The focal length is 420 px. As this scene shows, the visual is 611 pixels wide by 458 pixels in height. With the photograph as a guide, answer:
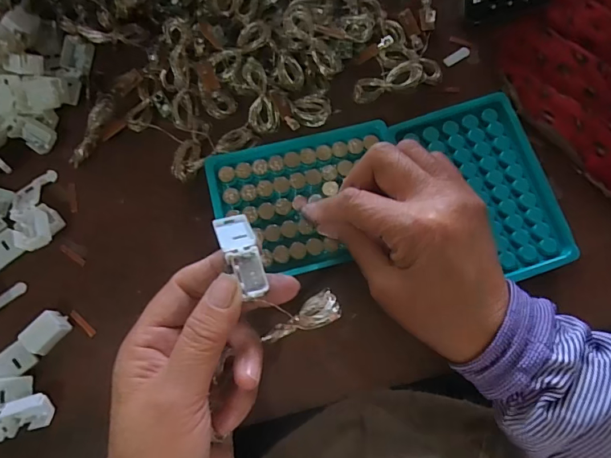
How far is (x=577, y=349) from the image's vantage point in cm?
22.9

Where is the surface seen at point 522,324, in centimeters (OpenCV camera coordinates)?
(11.8, 5.2, 22.9)

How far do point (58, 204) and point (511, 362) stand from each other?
31.0 centimetres

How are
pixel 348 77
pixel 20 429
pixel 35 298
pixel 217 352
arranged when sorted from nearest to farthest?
pixel 217 352
pixel 20 429
pixel 35 298
pixel 348 77

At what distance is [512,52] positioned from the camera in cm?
33.7

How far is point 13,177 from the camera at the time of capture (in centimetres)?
31.2

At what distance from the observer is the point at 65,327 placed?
0.920 feet

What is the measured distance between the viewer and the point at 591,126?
323 mm

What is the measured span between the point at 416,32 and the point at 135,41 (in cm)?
22.0

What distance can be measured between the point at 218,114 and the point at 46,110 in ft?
0.403

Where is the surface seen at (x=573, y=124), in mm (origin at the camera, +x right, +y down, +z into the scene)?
(202, -79, 320)

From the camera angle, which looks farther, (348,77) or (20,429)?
(348,77)

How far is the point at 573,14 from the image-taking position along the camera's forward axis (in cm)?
34.8

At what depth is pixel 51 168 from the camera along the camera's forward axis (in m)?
0.314

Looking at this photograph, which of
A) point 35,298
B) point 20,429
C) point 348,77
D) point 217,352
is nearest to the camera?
point 217,352

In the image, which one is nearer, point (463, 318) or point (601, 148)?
point (463, 318)

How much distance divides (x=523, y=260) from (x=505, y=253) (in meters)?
0.013

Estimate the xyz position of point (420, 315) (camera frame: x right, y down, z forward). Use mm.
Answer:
(63, 47, 231)

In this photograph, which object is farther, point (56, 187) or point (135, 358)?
point (56, 187)

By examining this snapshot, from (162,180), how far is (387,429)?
26.9 cm

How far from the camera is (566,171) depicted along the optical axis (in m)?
0.318

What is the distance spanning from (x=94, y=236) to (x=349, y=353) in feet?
0.646

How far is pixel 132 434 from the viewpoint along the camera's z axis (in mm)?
196
